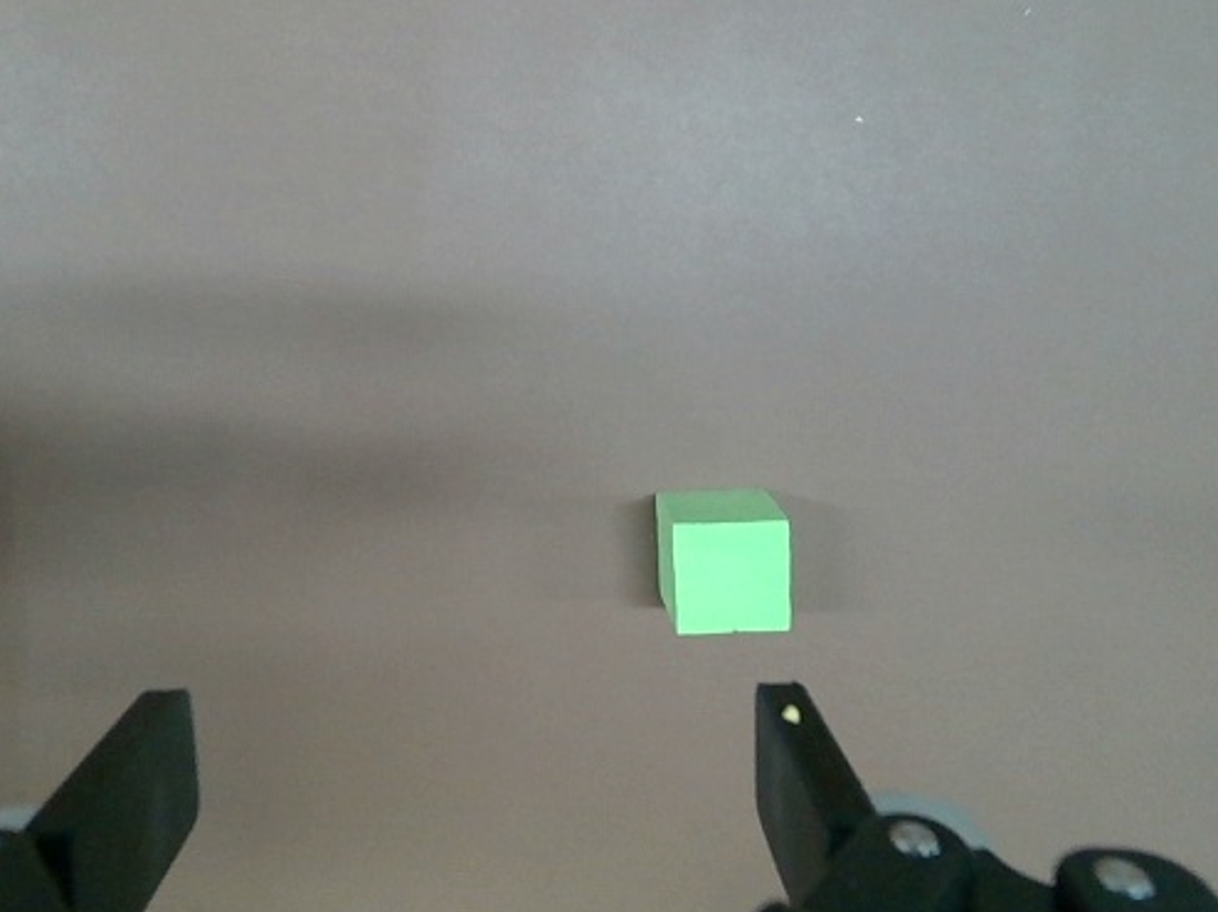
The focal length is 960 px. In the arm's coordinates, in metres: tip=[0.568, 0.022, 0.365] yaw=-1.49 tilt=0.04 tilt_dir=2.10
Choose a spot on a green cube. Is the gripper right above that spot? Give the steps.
Green cube: pixel (723, 543)
Where the gripper would land: (539, 369)
Offset right in the image ≈ 0.094 m
Offset up in the image ≈ -0.081 m
Image right, in the arm's axes = (cos(yaw), sin(yaw)) = (cos(-1.49), sin(-1.49)) = (0.081, -0.997)
Image up, in the arm's axes = (-sin(yaw), cos(yaw)) = (0.997, 0.081)
Move = offset right × image right + offset up × image up = 0.094 × (0.081, -0.997) + (-0.081) × (0.997, 0.081) = (-0.073, -0.100) m
Target = tip + move = (0.568, 0.022) + (-0.073, -0.100) = (0.495, -0.078) m
Length of the move = √((-0.073)² + (-0.100)²) = 0.124 m
Lined up (within 0.02 m)? 0.124 ≥ 0.02, so no
